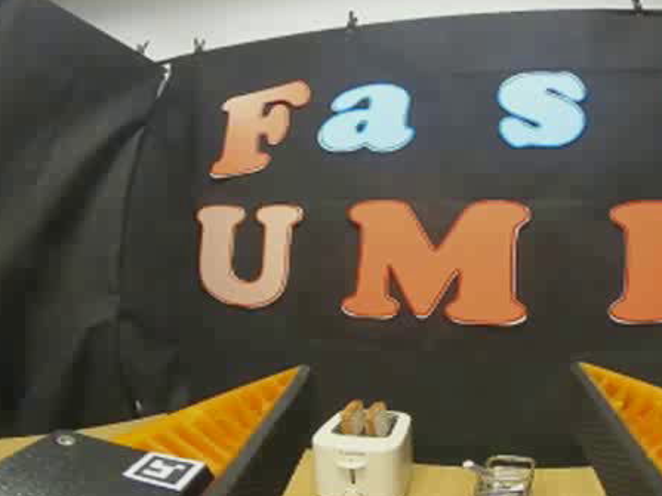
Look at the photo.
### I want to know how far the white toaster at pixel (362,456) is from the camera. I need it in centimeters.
69.5 cm

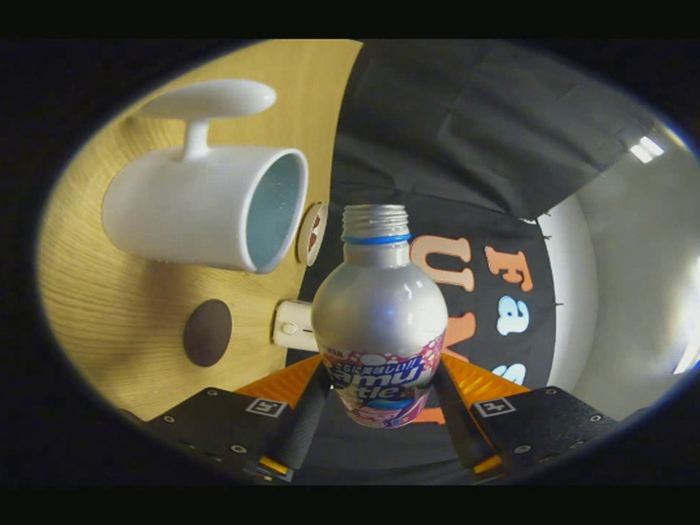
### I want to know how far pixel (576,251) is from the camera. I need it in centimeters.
126.4 cm

